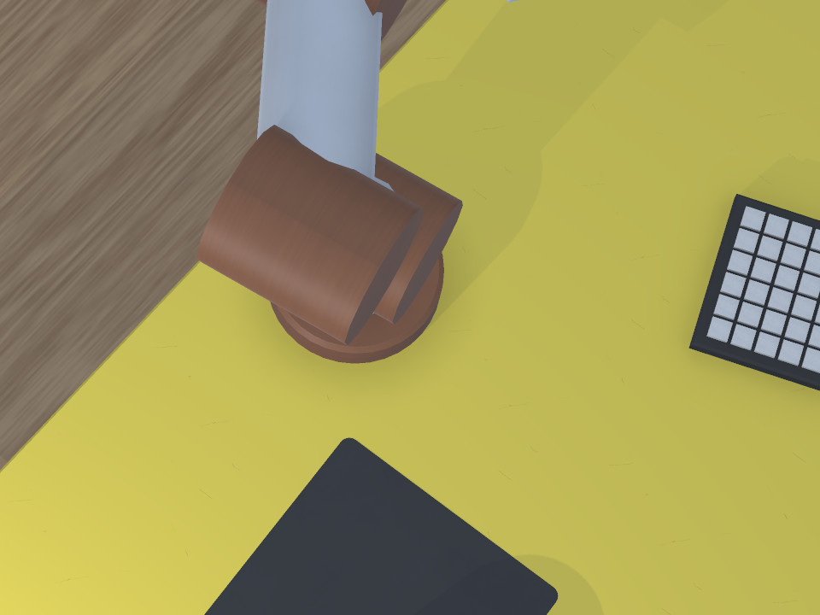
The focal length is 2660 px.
[INFO] the spot at pixel (756, 346) depth (from camera): 204 cm
[INFO] the spot at pixel (184, 138) depth (from camera): 291 cm
[INFO] the spot at pixel (757, 238) depth (from camera): 206 cm
[INFO] the spot at pixel (253, 104) depth (from camera): 292 cm
[INFO] the spot at pixel (131, 579) depth (from camera): 197 cm
[INFO] the spot at pixel (770, 348) depth (from camera): 204 cm
